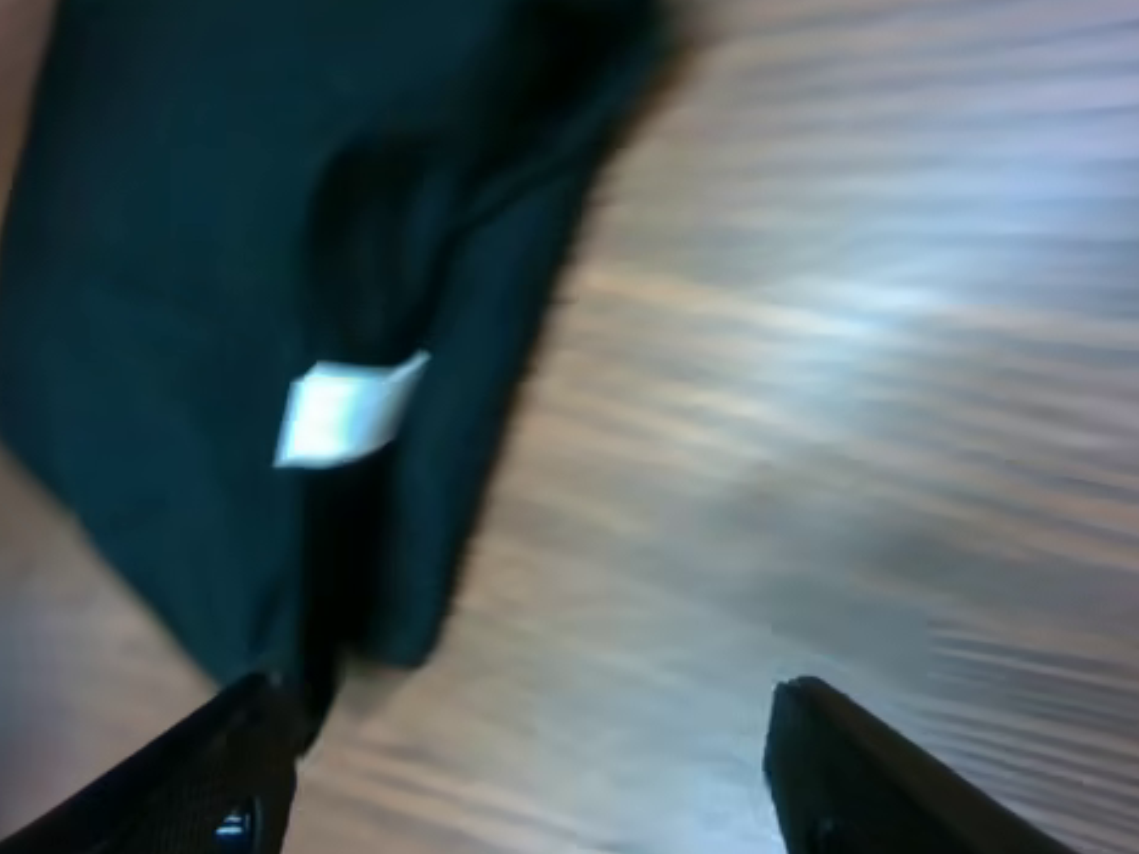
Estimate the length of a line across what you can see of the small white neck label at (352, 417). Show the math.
Physical size ≈ 2.8 cm
Endpoints: (347, 363), (356, 460)
Size in the image = √((356 − 347)² + (460 − 363)²) = 97 px
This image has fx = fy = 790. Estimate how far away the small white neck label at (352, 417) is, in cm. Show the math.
Distance = focal length × physical size / size in the image = 790 × 2.8 / 97 = 22.8 cm
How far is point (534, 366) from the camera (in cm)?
22.7
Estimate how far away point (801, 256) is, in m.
0.191
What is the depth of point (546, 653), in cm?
23.4
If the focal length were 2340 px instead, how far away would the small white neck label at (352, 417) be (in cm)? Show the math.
Distance = focal length × physical size / size in the image = 2340 × 2.8 / 97 = 67.5 cm
